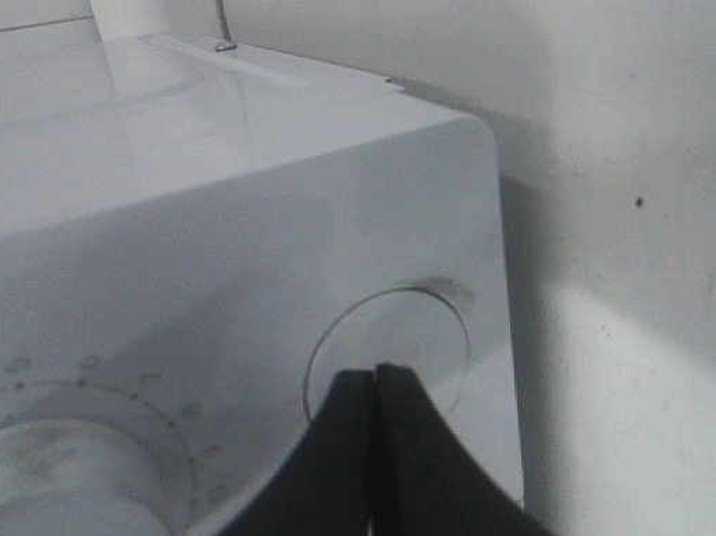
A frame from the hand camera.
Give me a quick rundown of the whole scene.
A white box-shaped device with rounded edges sits against a pale, speckled surface. Its front has a flat circle with a dark outline and, partly cut off, a round knob with markings around it. A dark pointed gripper comes in from the bottom and overlaps the lower part of the circle.

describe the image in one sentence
A close-up of a white appliance-like box with a round outlined panel on its front and part of a dial at the left, with a dark gripper tip in the foreground.

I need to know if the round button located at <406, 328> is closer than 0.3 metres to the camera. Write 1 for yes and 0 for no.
1

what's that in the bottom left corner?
a white round knob

